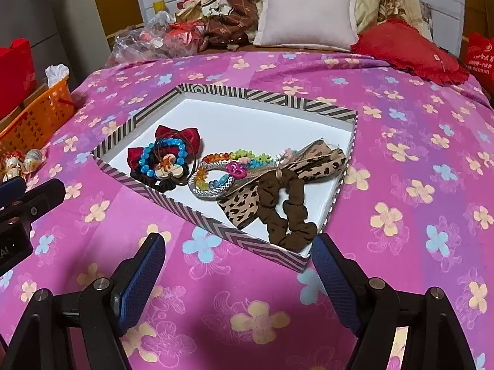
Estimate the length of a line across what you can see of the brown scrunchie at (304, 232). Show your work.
Actual size ≈ 4.3 cm
Edges: (260, 218), (304, 205)
Size in the image = √((304 − 260)² + (218 − 205)²) = 46 px
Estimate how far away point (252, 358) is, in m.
0.14
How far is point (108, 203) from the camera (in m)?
0.27
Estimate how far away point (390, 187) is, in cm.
22.7
